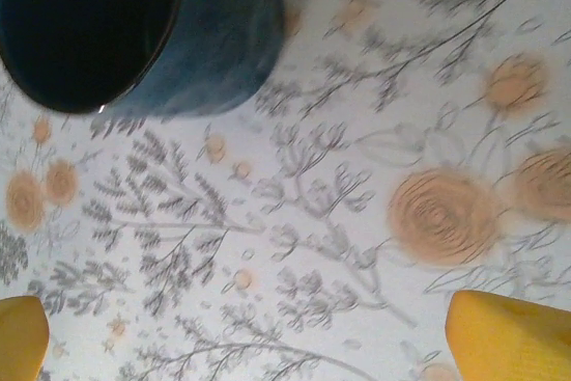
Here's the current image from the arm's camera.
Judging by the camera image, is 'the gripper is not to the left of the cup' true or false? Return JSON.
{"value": "true"}
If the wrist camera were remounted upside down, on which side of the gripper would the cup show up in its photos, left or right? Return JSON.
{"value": "right"}
